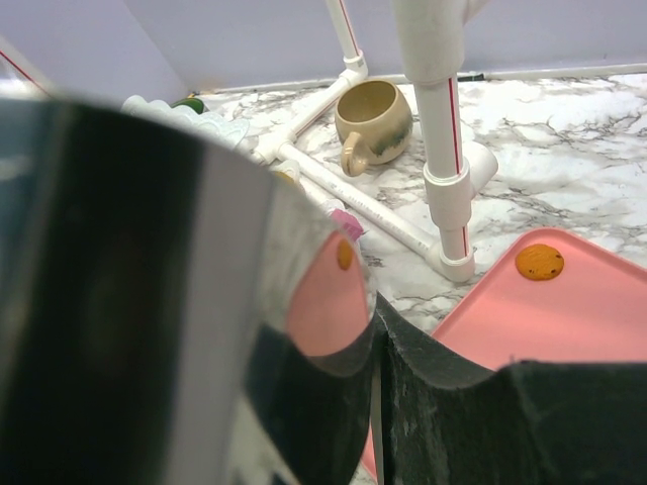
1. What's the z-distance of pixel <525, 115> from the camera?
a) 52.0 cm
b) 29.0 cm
a
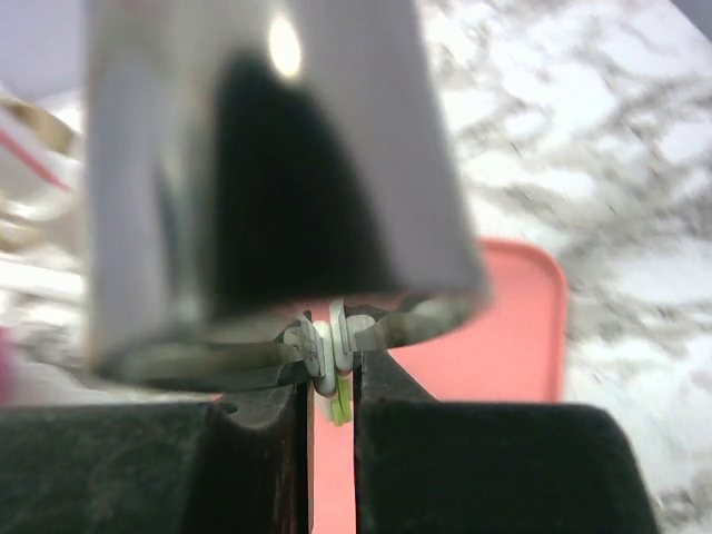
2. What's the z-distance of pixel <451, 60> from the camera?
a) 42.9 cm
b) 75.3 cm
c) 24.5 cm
a
